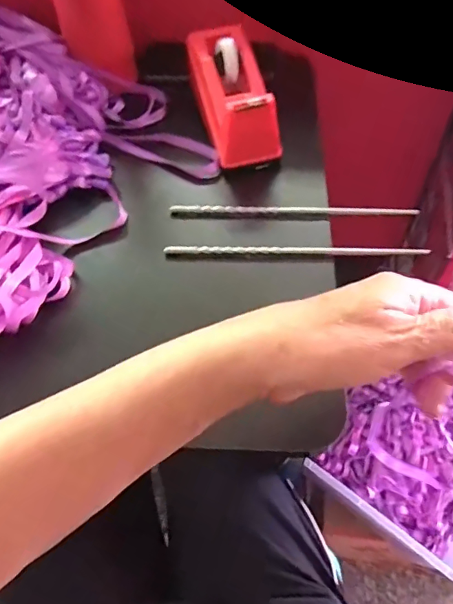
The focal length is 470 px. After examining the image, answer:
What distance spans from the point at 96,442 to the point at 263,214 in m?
0.283

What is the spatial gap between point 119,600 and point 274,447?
26.2 centimetres

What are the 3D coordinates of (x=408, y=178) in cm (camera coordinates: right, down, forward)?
(29.6, -20.1, 76.5)

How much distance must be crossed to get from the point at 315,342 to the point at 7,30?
531mm

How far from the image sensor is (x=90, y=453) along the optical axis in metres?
0.226

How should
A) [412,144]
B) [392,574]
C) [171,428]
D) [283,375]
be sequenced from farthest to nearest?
[392,574] > [412,144] > [171,428] > [283,375]

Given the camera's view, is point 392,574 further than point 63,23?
Yes

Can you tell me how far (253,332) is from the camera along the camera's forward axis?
21.7 centimetres

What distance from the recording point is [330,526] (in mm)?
753

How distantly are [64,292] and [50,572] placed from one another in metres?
0.285

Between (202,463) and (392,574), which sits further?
(392,574)

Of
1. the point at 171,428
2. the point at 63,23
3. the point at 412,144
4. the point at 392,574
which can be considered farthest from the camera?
the point at 392,574

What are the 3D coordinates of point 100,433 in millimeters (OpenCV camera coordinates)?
(-59, 62, 220)

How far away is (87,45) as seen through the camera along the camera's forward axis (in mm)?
522

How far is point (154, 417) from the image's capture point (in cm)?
22.2

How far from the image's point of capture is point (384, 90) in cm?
71.1

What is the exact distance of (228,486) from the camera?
1.711 ft

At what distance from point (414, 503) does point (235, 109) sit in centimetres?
57.1

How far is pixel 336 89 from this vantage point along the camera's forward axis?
716 mm

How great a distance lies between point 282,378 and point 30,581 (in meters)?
0.406

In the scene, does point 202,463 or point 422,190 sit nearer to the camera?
point 202,463

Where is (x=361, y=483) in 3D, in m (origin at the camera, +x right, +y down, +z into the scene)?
(0.197, 0.266, 0.686)

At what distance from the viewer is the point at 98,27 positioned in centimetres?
51.1
